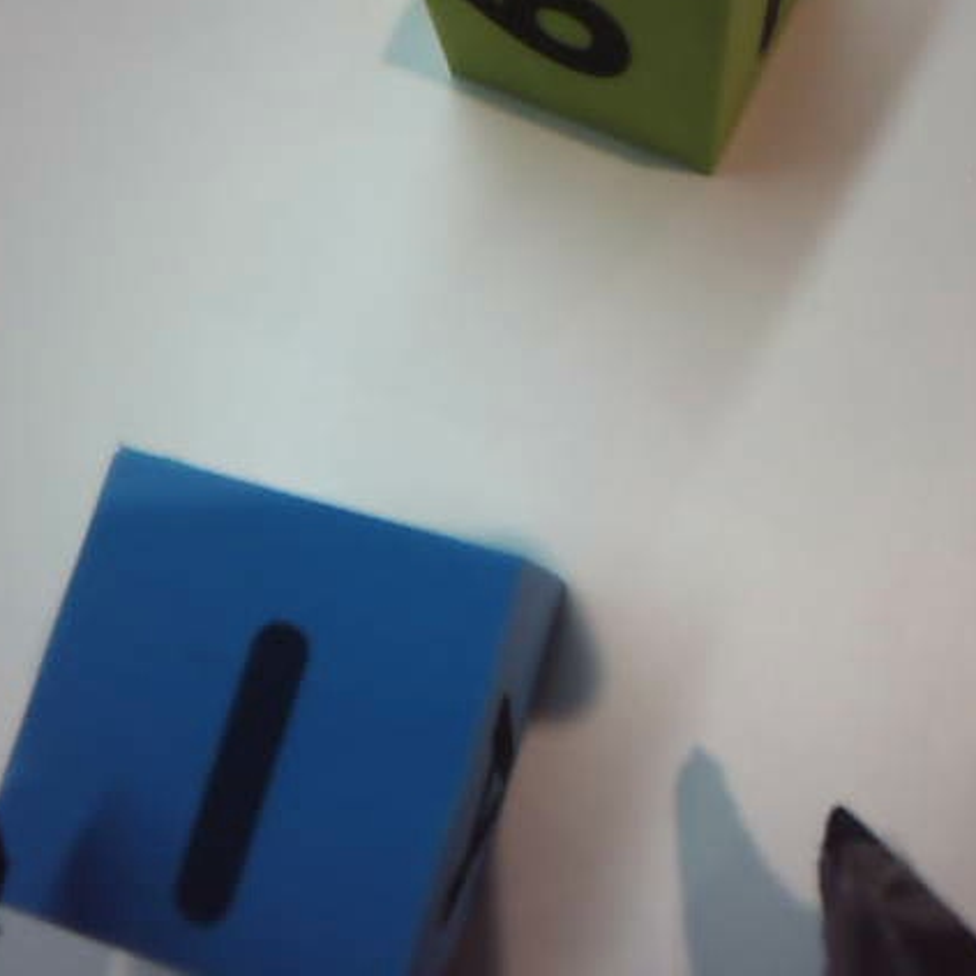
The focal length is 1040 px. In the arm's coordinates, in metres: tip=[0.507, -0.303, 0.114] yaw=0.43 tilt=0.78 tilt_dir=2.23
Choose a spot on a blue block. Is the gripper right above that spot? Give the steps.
Blue block: pixel (257, 778)
Where the gripper would land: (441, 827)
Offset right in the image ≈ -0.020 m
Offset up in the image ≈ 0.004 m
Image right, in the arm's axes = (cos(yaw), sin(yaw)) = (cos(0.43), sin(0.43)) = (0.909, 0.417)
Image up, in the arm's axes = (-sin(yaw), cos(yaw)) = (-0.417, 0.909)
Move = offset right × image right + offset up × image up = -0.020 × (0.909, 0.417) + 0.004 × (-0.417, 0.909) = (-0.020, -0.005) m
Goal = tip + move = (0.507, -0.303) + (-0.020, -0.005) = (0.487, -0.308) m
Length of the move = √((-0.020)² + (-0.005)²) = 0.021 m
Lined up (within 0.02 m)? 0.021 ≥ 0.02, so no
